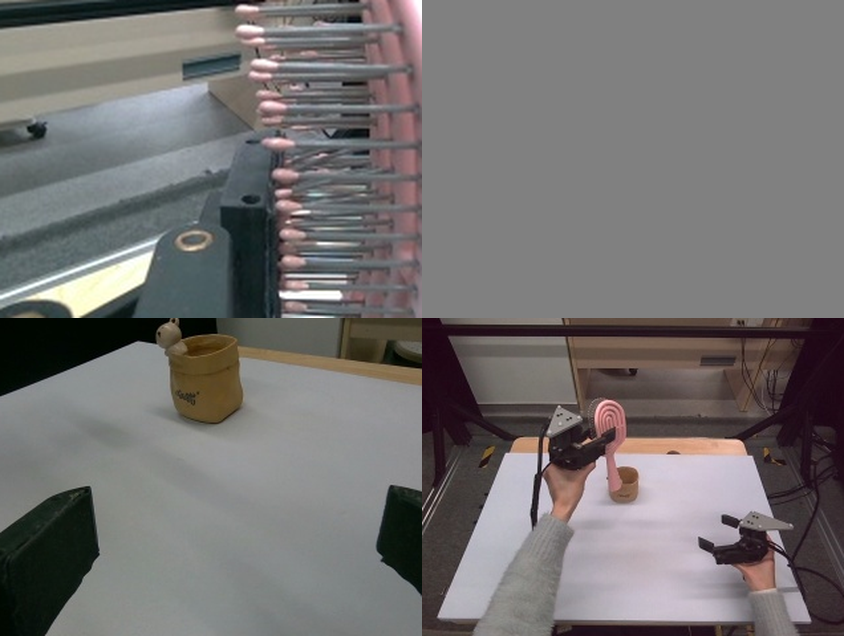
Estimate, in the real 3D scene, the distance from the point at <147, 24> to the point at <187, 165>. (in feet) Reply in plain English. The straight-line distance between the point at <147, 24> and the point at <187, 165> is 1.8 ft.
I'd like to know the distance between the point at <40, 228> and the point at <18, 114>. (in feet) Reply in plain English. The real-world distance between the point at <40, 228> and the point at <18, 114> is approximately 1.1 ft.
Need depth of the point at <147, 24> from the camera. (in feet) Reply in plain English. Looking through the camera, the point at <147, 24> is about 4.6 ft away.
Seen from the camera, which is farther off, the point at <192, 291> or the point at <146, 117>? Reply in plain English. From the camera's viewpoint, the farther of the point at <192, 291> and the point at <146, 117> is the point at <146, 117>.
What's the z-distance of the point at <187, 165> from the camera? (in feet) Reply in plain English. The distance from the camera to the point at <187, 165> is 5.7 ft.
